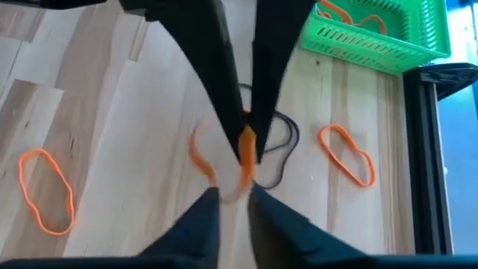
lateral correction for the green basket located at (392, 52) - right
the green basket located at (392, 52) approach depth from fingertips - 8 inches
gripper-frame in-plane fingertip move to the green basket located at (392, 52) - 7 inches right, 2 inches up
